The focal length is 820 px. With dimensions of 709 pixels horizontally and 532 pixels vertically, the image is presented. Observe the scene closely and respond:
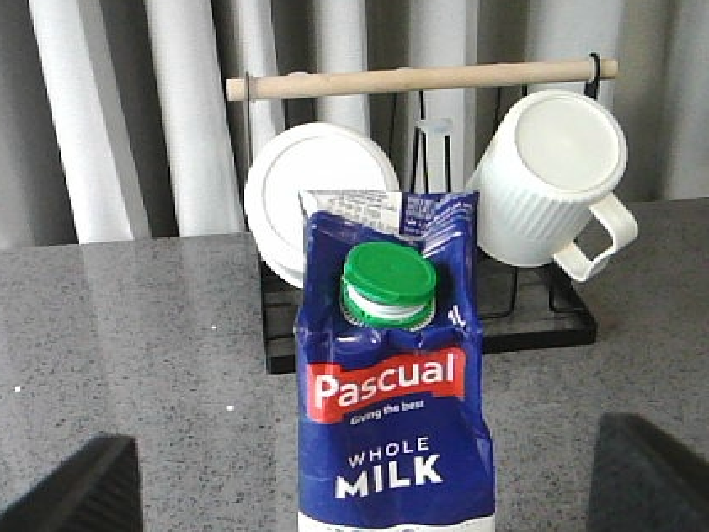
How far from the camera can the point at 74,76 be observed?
622mm

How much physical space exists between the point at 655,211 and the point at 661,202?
0.019m

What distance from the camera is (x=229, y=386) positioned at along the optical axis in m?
0.524

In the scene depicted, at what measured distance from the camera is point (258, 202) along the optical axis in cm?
44.7

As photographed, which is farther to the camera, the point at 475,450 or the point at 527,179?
the point at 527,179

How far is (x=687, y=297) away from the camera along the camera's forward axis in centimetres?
59.6

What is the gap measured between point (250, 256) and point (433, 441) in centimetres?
41.8

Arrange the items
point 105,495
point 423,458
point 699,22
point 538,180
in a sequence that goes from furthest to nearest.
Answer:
point 699,22 → point 538,180 → point 423,458 → point 105,495

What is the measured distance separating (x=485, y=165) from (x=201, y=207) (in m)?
0.289

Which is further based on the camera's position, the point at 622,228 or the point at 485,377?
the point at 485,377

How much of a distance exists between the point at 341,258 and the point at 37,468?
0.285 meters

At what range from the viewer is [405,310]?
25.6 cm

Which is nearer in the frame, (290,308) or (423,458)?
(423,458)

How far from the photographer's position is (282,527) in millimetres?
423

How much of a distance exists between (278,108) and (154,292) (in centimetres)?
16.9

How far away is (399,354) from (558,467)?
0.755 ft

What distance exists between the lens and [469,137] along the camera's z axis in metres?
0.694

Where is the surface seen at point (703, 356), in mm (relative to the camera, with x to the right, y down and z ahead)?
(228, 59, 533)

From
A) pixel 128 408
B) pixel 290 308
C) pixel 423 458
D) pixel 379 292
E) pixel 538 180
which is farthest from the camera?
pixel 290 308

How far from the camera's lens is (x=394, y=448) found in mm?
271

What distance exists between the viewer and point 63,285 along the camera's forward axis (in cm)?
64.1

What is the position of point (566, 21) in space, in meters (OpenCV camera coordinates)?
(0.169, -0.195, 0.653)

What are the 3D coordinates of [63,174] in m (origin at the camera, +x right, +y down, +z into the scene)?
(-0.244, -0.077, 0.708)
